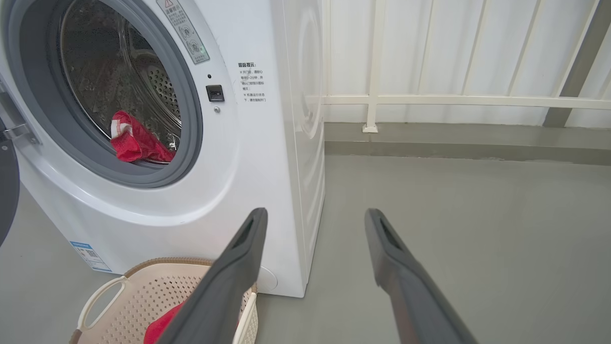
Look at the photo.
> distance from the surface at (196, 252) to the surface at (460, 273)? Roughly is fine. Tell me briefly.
It's about 61 cm.
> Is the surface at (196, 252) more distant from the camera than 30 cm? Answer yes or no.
yes
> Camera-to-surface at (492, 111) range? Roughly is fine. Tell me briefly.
Maybe 116 cm.
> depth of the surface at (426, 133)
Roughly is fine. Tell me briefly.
It's about 114 cm away.
